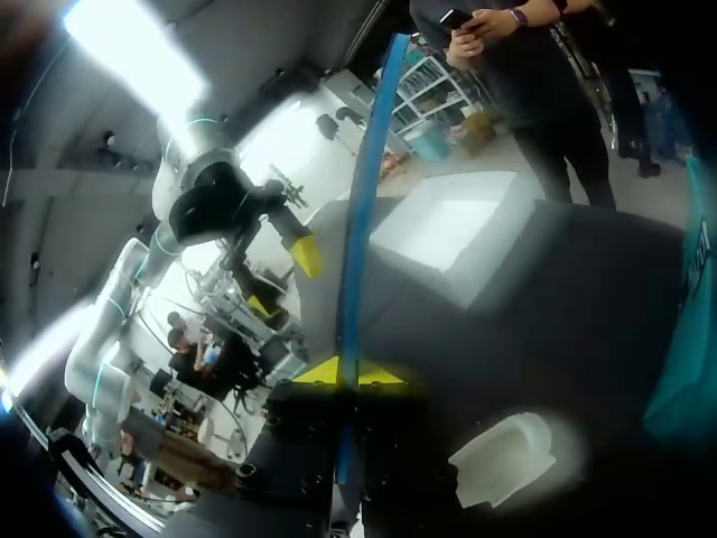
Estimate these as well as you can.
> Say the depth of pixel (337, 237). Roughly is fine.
It's about 136cm away.
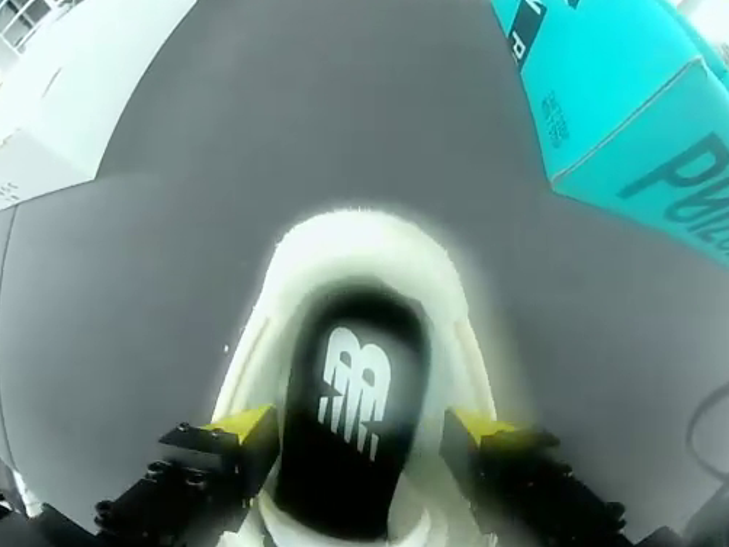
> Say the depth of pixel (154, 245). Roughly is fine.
It's about 18cm away.
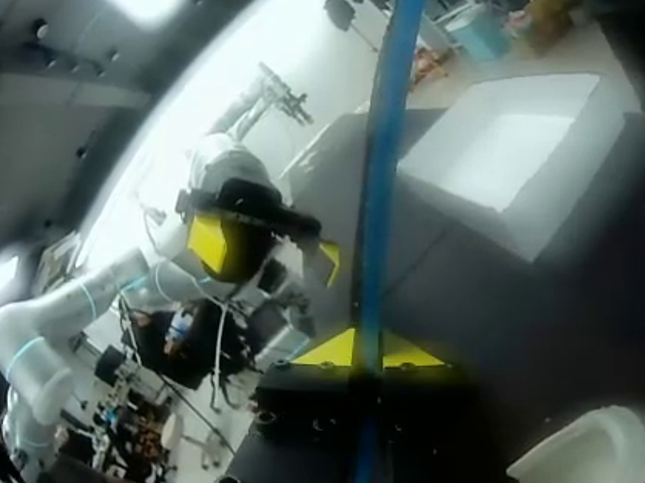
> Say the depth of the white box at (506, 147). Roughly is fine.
It's about 41cm away.
